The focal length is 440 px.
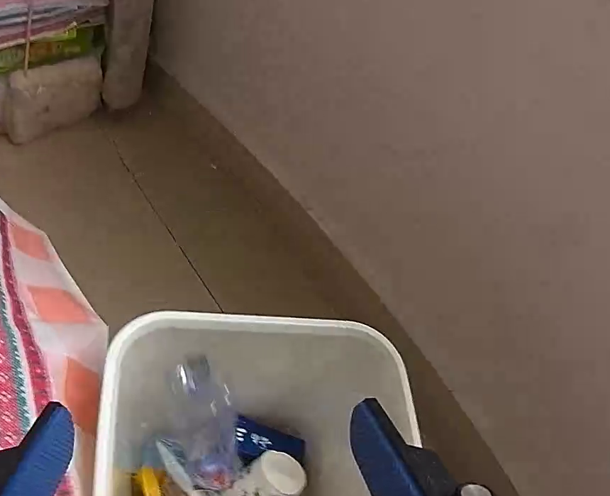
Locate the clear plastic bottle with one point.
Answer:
(201, 423)

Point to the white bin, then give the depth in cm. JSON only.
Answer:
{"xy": [392, 366], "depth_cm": 33.2}

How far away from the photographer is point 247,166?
76.1 cm

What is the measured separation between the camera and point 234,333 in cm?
31.3

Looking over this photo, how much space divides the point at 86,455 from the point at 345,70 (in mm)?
529

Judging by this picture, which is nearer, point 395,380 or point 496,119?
point 395,380

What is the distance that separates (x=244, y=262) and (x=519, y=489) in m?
0.543

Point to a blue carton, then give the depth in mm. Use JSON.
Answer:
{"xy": [268, 441], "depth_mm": 425}

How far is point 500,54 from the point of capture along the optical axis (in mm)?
397

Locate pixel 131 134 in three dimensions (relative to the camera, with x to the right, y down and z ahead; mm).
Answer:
(-344, -240, 825)

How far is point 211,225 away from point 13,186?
373mm

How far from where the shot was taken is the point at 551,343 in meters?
0.431

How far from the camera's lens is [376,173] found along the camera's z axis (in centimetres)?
56.8

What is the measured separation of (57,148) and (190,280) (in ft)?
1.334

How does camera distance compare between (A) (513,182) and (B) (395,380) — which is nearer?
(B) (395,380)

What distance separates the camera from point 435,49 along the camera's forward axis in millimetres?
450

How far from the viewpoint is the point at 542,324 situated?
1.430 feet

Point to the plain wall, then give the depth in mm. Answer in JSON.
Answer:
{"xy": [506, 111], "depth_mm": 415}

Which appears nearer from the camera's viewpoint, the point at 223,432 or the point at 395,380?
the point at 395,380

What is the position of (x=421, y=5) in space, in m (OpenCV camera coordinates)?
(0.148, -0.280, 0.441)

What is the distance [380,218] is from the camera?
584mm

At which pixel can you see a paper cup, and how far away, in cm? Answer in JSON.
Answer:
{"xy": [272, 480], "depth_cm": 37.3}
